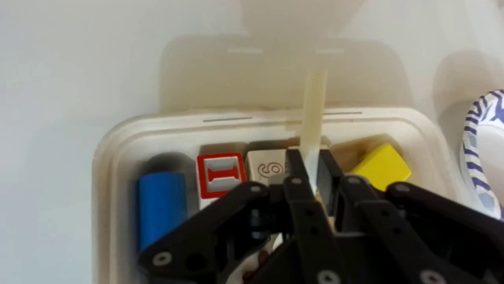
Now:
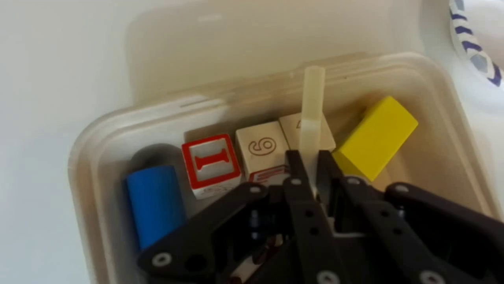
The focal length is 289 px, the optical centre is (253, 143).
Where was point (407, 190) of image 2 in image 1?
on the gripper
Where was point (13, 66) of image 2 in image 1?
[36, 127]
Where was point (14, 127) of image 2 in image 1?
[19, 192]
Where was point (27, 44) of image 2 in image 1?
[56, 107]
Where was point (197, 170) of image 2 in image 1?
moved
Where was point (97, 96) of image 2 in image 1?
hidden
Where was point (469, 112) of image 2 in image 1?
hidden
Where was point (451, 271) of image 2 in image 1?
on the gripper
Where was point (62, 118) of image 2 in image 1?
[71, 189]
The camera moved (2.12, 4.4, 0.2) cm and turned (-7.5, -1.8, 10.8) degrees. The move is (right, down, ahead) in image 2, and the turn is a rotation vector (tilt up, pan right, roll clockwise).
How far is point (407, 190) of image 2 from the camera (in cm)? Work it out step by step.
Same point in image 1: it moves with the camera, so can't triangulate
Estimated depth ≈ 11.9 cm
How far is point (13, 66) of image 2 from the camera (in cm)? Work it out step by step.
Same point in image 1: (36, 127)
Lens distortion: small
Without the rotation = (36, 127) rotated by (7.5, 1.8, -10.8) degrees = (46, 129)
Parallax in y = 129 - 66 = 63 px
Pixels from centre = 129 - 143 = -14 px
Depth = (focal length · move down - pixels from centre · move ahead) / parallax = (289 · 4.4 - (-14) · 0.2) / 63 = (1271.6 - (-2.8)) / 63 = 1274.4 / 63 = 20.2 cm
